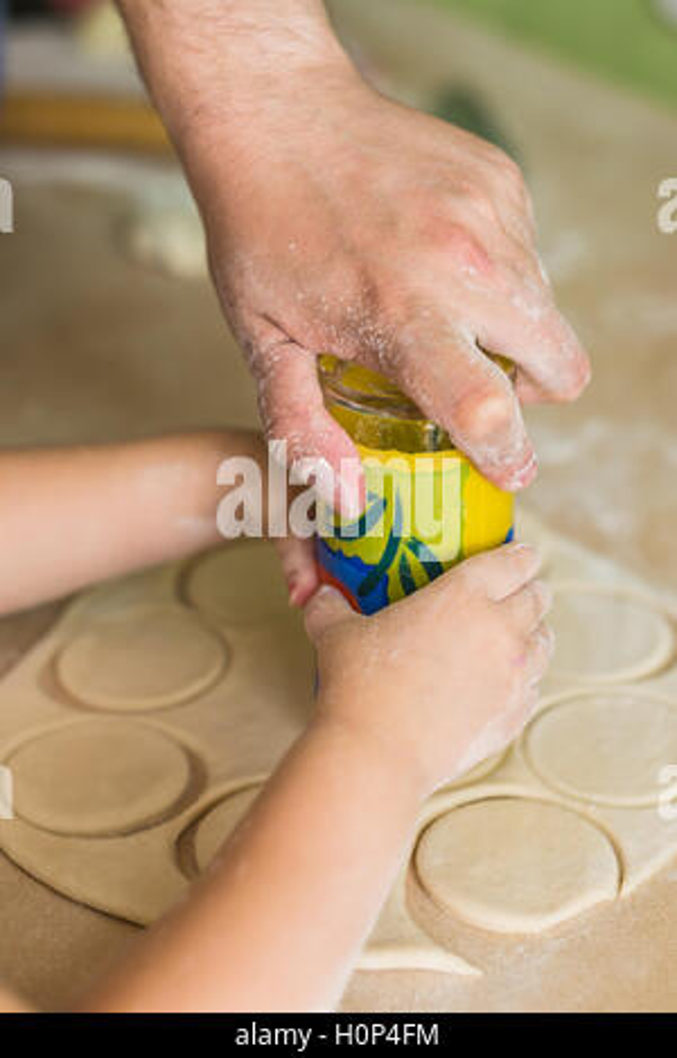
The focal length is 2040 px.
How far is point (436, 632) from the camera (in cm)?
73.3
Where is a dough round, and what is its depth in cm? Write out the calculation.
Pixel: (515, 865)
Edge pixels: (416, 860), (617, 869)
Apparent size = sqrt((617 - 416)^2 + (869 - 860)^2) = 201 px
True size ≈ 7.5 cm
Depth = focal length * true size / apparent size = 2040 * 7.5 / 201 = 76.1 cm
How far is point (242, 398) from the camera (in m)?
1.139
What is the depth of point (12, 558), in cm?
85.8
